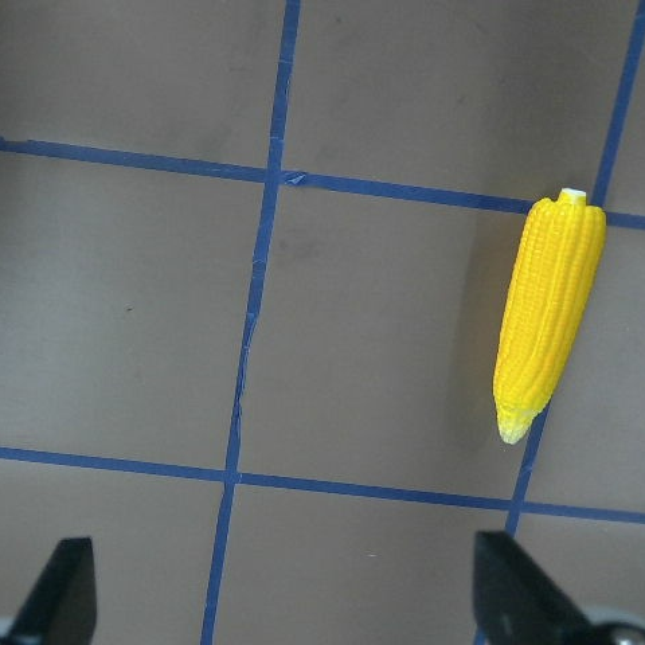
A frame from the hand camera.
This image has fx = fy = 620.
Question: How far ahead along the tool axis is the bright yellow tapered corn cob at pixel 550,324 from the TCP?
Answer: 27.4 cm

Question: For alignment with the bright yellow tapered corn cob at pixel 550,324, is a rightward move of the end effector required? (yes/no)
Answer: Yes

